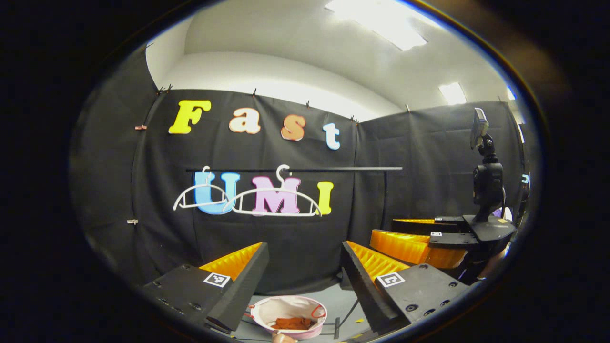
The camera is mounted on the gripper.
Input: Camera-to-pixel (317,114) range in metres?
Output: It's roughly 1.34 meters from the lens.
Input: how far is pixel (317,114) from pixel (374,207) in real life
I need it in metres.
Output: Straight line: 1.10 meters.
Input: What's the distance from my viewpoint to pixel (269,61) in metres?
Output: Roughly 1.67 meters from the viewpoint.
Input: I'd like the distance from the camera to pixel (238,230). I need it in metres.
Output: 0.91 meters from the camera.
